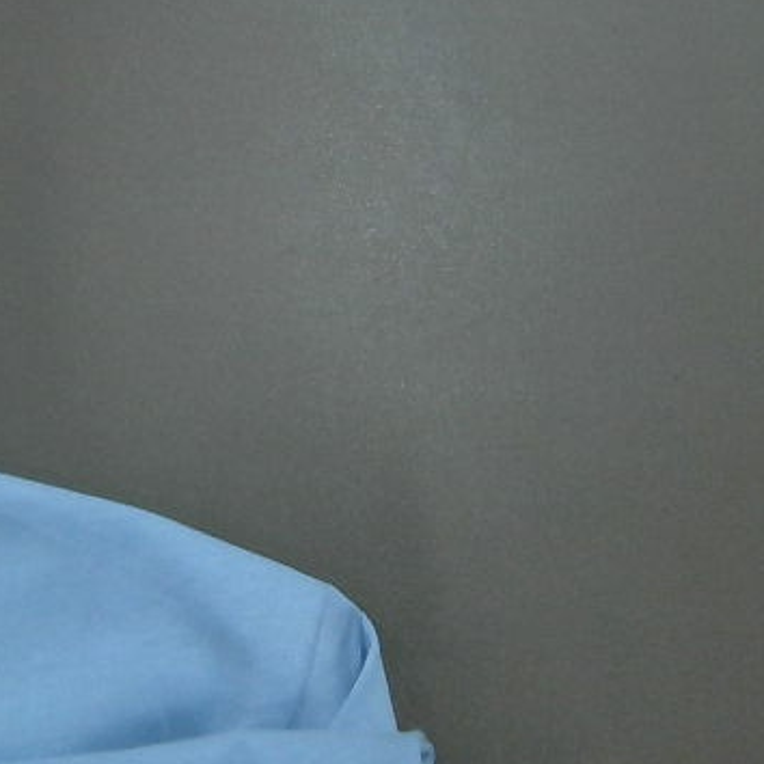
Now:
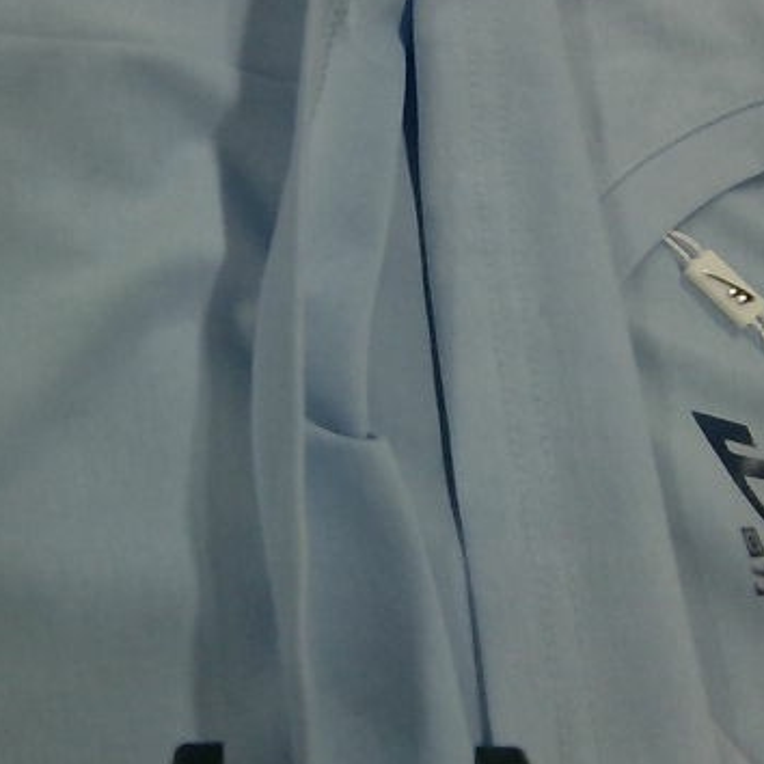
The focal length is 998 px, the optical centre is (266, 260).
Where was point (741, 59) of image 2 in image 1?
out of view
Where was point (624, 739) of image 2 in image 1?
out of view
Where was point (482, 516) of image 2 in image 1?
out of view
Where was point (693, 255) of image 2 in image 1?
out of view
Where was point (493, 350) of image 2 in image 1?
out of view
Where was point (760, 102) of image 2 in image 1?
out of view
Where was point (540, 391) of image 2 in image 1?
out of view
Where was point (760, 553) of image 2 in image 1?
out of view
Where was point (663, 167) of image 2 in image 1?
out of view
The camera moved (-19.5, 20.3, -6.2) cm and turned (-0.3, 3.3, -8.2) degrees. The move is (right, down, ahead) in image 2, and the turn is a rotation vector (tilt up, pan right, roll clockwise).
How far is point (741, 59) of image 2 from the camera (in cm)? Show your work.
Same point in image 1: out of view, so can't triangulate
Depth: about 25.1 cm
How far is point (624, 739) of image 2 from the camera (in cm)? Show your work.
Same point in image 1: out of view, so can't triangulate
Depth: about 18.6 cm
